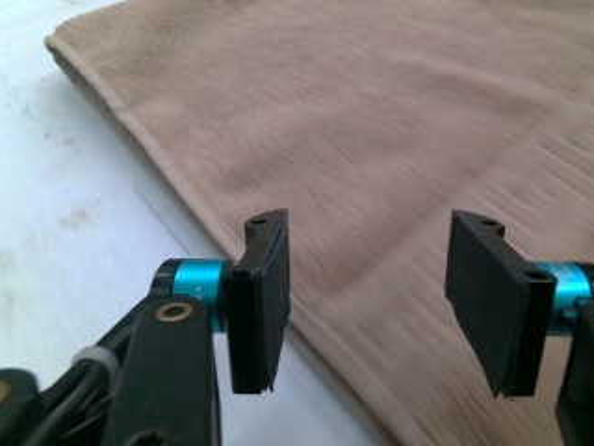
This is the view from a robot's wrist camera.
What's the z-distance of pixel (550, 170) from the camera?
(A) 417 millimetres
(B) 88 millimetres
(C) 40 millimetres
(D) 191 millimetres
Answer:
(D)
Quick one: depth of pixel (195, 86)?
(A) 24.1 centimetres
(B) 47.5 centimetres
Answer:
(A)
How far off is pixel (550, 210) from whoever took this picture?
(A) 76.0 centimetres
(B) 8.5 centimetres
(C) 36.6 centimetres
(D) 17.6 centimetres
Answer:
(D)
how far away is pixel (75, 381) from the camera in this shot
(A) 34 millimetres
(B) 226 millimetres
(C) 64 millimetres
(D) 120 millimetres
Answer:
(C)
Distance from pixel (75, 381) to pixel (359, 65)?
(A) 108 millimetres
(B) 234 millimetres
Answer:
(B)
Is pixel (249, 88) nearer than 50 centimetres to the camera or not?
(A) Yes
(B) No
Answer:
(A)
